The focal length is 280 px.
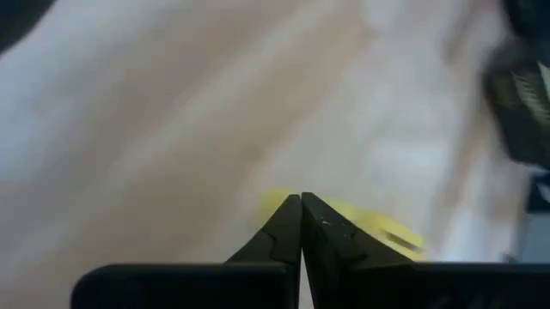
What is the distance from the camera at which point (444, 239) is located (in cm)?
23.7

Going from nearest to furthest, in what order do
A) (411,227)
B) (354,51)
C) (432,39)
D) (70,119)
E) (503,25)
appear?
(70,119), (354,51), (411,227), (432,39), (503,25)

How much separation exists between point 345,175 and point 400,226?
0.224 feet

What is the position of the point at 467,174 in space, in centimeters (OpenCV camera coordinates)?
(18.7, 1.7, 27.1)

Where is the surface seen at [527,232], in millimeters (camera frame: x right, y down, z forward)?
(336, 101, 369)

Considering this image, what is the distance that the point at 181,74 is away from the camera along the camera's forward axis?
11.6 cm

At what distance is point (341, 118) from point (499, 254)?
284 mm

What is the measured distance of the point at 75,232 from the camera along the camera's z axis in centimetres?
9.2

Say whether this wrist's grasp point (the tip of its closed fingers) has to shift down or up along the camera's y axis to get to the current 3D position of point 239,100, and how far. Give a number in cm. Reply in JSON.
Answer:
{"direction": "up", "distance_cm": 4.6}

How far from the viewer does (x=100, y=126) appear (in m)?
0.10

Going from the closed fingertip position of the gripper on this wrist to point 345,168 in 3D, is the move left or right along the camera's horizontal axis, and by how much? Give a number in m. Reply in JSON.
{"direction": "right", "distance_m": 0.031}

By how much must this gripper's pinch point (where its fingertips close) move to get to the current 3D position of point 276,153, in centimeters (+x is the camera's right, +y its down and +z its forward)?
(-1.0, -2.1, 3.2)

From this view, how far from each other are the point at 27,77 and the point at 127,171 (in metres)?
0.04

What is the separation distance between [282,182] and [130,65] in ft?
0.28

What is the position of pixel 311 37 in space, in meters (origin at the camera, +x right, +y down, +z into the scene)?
(0.020, -0.069, 0.160)

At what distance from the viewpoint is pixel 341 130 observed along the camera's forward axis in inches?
6.68

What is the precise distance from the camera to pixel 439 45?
0.25 metres

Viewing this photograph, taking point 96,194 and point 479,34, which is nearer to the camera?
point 96,194

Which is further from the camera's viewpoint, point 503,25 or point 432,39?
point 503,25

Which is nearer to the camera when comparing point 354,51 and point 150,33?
point 150,33

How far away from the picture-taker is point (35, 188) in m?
0.09

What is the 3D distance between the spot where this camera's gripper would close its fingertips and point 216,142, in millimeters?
47

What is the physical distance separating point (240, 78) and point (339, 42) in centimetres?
7.8

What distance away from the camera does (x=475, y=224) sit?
0.907 ft

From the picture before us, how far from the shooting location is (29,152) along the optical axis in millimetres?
87

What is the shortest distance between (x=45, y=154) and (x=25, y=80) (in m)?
0.02

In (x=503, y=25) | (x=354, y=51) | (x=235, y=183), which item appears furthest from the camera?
(x=503, y=25)
